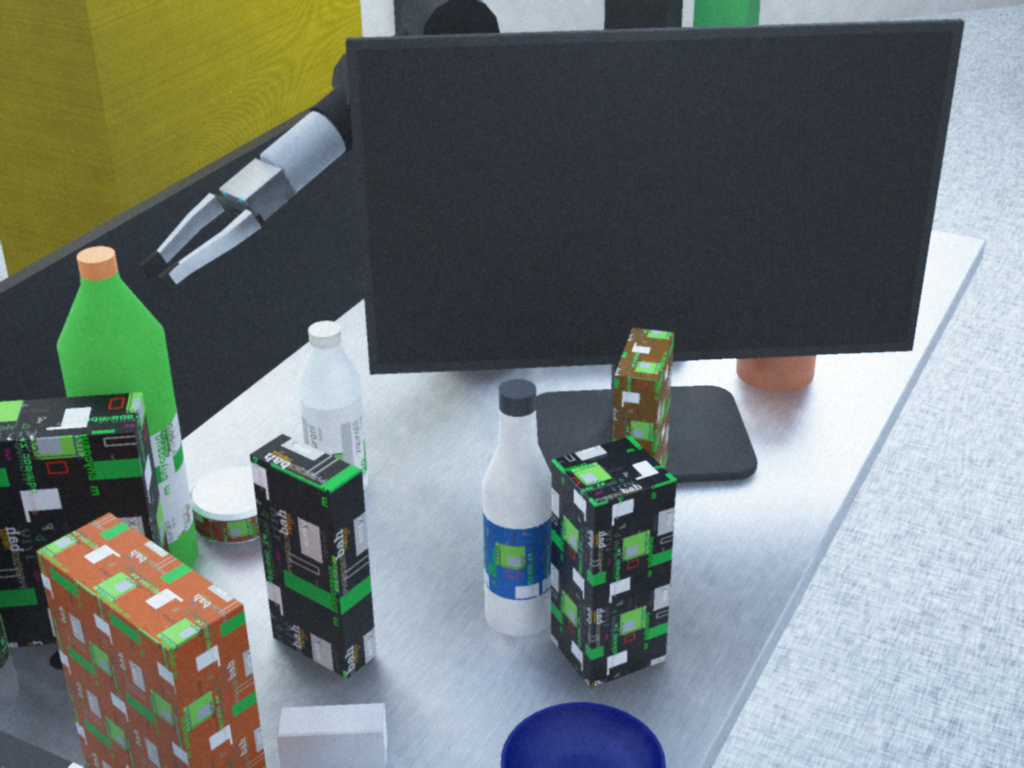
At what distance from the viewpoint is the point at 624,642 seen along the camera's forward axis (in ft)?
3.81

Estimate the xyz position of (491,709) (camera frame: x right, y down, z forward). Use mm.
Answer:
(-17, 262, 1149)

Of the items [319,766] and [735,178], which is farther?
[735,178]

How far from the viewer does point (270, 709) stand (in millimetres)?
1152

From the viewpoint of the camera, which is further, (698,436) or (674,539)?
(698,436)

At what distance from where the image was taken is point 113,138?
2.27 m

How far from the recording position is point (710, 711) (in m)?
1.15

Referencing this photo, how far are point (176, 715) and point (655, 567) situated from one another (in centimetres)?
39.5

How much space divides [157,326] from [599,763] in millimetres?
510

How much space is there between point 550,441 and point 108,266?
1.646ft

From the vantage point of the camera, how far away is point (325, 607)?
1.15 metres

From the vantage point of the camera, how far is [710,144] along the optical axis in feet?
4.31

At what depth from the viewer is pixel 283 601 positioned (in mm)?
1188

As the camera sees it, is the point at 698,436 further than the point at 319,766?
Yes

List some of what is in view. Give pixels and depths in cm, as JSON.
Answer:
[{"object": "can", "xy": [226, 506], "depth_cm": 132.9}]

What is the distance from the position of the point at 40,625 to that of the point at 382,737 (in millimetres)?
334

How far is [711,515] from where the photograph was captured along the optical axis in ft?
4.49

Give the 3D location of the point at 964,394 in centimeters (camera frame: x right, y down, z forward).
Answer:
(86.1, 2.0, 271.5)
